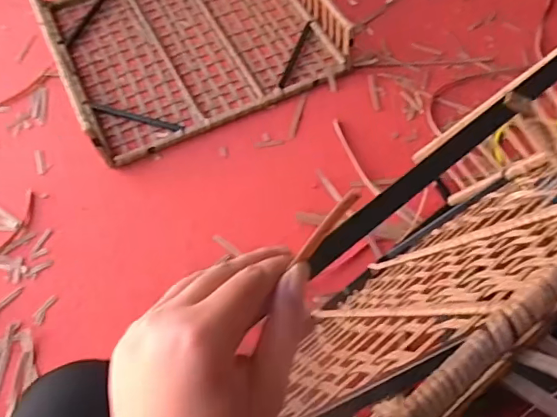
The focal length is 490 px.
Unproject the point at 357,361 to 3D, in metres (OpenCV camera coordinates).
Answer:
(0.086, 0.166, 0.509)

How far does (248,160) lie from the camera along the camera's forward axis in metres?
1.110

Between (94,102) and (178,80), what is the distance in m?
0.207

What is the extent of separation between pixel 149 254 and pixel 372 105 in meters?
0.618

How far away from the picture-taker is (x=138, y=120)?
3.908 ft

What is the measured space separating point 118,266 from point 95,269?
0.044 meters

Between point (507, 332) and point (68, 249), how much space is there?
0.932m

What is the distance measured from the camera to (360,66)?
1.239 metres

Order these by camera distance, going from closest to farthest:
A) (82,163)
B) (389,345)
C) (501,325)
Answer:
(501,325), (389,345), (82,163)

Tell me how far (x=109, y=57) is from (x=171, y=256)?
59.9cm

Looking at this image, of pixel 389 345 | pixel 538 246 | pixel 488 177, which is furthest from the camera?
pixel 488 177

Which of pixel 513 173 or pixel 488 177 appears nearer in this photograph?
pixel 513 173

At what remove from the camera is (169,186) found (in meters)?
1.099

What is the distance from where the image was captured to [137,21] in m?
1.371

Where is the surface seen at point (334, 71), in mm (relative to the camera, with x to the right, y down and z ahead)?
(139, -330, 1216)

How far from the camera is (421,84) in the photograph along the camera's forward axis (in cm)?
120.5

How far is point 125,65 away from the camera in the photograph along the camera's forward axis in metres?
1.294

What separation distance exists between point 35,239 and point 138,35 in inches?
24.14

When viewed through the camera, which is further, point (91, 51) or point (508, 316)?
point (91, 51)

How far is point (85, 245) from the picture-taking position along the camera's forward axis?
1026 millimetres

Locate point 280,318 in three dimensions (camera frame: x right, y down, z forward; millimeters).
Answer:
(1, 54, 231)

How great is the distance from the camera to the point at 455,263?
1.964 feet

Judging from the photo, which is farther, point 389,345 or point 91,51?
point 91,51
